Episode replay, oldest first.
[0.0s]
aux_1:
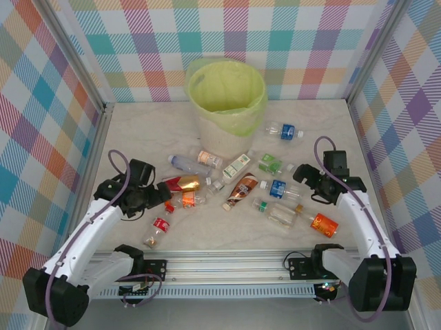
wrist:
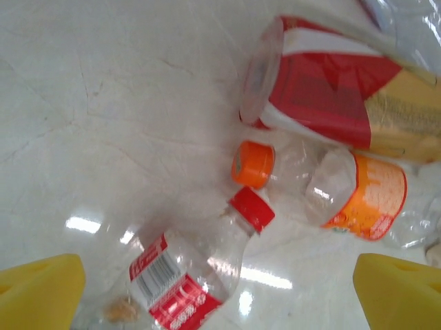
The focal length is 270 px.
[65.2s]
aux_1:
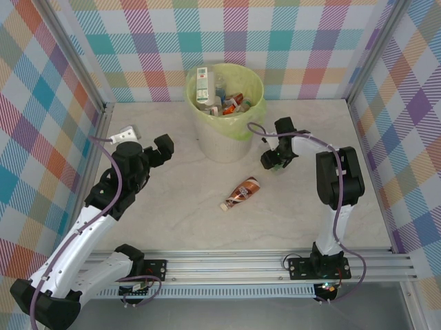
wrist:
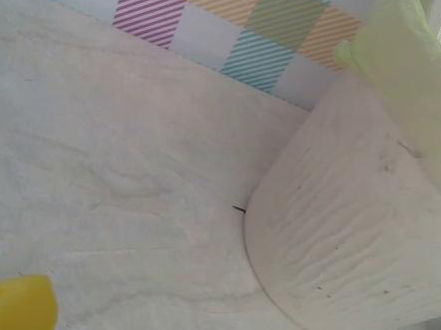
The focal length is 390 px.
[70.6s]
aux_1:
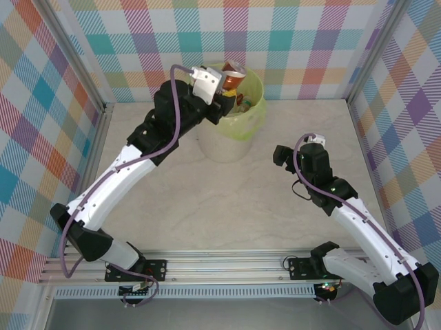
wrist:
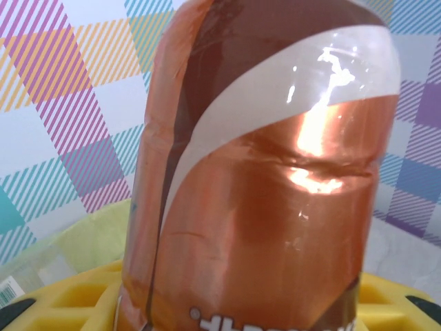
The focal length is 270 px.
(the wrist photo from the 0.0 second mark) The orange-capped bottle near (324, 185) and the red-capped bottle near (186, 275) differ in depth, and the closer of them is the red-capped bottle.
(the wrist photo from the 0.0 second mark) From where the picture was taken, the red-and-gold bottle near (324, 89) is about 14.4 centimeters away.
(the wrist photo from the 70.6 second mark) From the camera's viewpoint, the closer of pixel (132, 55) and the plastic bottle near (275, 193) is the plastic bottle near (275, 193).
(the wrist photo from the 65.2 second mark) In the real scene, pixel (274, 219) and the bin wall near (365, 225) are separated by 11.7 centimeters, point to point.
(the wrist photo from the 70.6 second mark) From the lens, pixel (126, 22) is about 42.9 centimeters away.
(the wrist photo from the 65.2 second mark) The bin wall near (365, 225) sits 28.4 centimeters from the camera.
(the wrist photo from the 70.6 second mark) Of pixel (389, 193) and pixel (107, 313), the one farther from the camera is pixel (389, 193).
